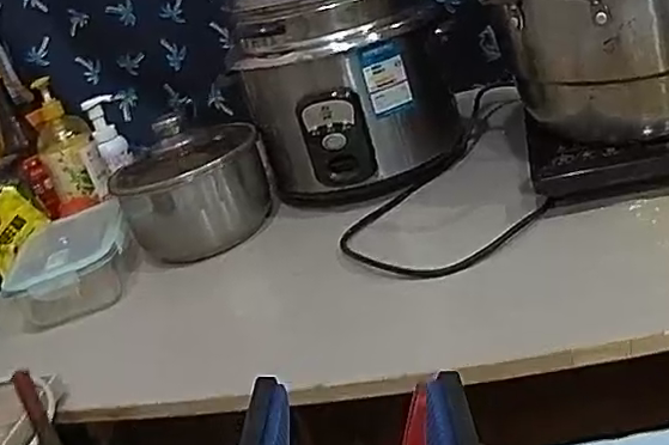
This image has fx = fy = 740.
In standard image coordinates, is the x value of the small steel pot at (x=193, y=195) less than half the image width? yes
If this photo were printed as a transparency, would the small steel pot at (x=193, y=195) appear on the left or right when viewed face-up? left
